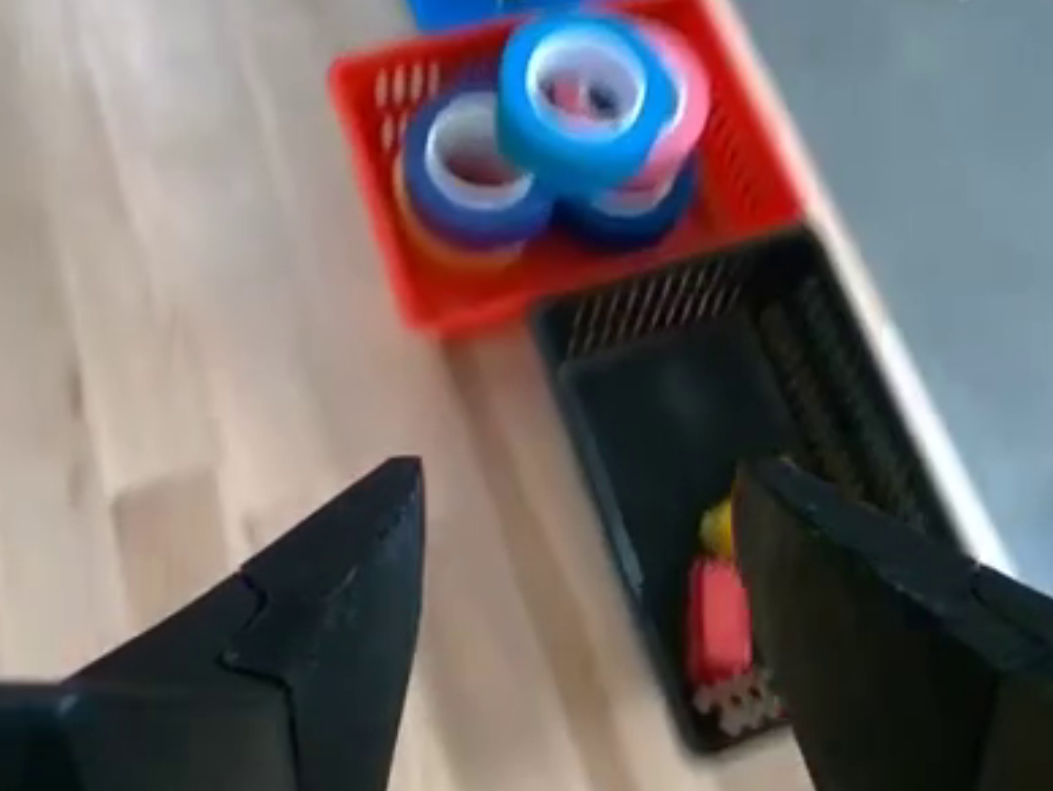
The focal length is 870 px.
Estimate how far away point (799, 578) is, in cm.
8.6
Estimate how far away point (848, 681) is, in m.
0.08
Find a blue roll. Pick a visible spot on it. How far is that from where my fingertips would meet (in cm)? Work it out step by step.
Where the fingertips would meet: at (594, 487), depth ≈ 10.9 cm
Blue roll: at (586, 153), depth ≈ 29.7 cm
Ahead = object depth - fingertip depth = 29.7 - 10.9 = 18.8 cm
Right of the fingertips ≈ 1.5 cm
Down from the fingertips ≈ -8.2 cm
Distance = sqrt(ahead^2 + right^2 + down^2) = sqrt(18.8^2 + 1.5^2 + (-8.2)^2) = 20.6 cm
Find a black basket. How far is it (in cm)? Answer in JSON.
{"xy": [713, 369], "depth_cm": 34.9}
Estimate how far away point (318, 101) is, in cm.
38.2
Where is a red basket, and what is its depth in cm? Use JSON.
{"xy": [388, 79], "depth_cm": 33.3}
